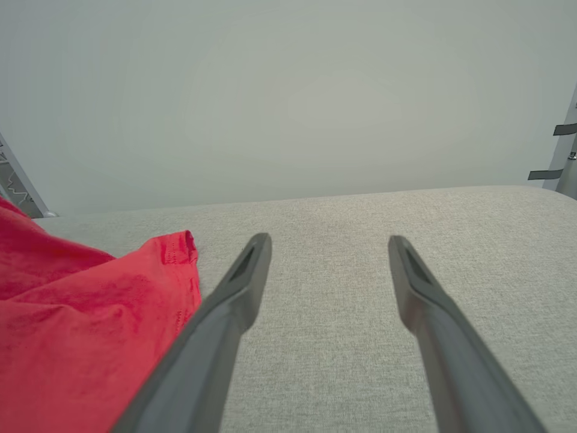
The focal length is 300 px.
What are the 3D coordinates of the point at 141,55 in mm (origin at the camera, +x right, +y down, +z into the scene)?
(-264, -291, 549)

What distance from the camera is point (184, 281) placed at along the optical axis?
276 mm

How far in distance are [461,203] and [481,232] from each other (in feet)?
0.232

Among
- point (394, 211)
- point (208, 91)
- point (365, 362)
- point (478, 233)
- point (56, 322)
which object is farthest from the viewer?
point (208, 91)

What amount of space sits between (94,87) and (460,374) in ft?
2.413

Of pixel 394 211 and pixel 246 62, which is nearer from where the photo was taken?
pixel 394 211

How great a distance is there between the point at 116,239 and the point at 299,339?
0.283 meters

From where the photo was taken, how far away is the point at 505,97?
1.585 ft

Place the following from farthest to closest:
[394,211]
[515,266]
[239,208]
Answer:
[239,208]
[394,211]
[515,266]

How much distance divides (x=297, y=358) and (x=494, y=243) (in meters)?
0.229

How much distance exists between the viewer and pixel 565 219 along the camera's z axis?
0.308 meters

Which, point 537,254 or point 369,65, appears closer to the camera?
point 537,254

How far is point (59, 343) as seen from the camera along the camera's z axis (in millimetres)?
208

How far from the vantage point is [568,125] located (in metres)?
0.489

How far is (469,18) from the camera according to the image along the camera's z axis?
1.412ft

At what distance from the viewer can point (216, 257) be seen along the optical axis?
318mm

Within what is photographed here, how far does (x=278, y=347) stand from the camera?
0.708 feet

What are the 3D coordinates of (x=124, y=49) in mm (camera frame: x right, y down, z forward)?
(-293, -301, 548)

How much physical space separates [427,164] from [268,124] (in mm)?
327

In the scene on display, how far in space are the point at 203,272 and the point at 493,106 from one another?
1.827 ft

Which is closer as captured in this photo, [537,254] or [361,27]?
[537,254]

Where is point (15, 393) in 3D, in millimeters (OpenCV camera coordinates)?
(-163, 105, 182)

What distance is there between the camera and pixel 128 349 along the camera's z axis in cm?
21.3
